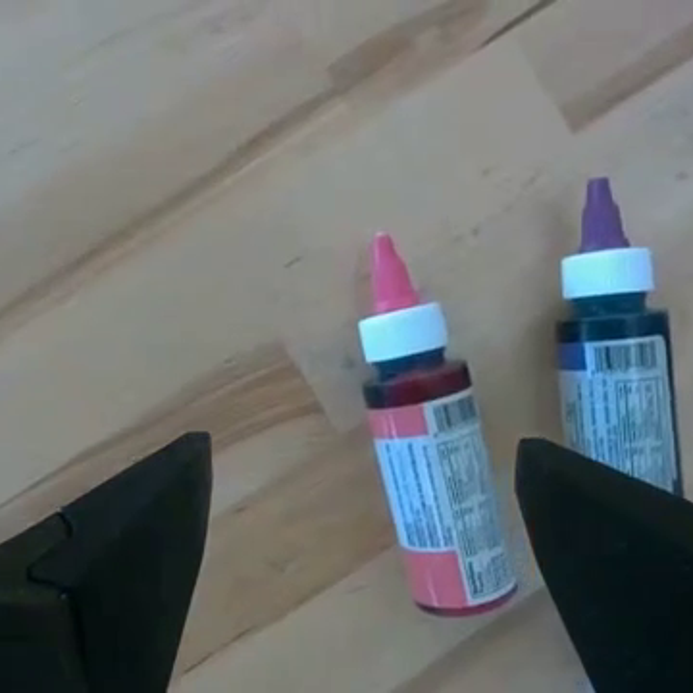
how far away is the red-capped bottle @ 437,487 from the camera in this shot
19 cm

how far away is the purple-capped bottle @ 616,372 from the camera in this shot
19 cm

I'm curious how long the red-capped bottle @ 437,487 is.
12 cm

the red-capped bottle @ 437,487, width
3 cm

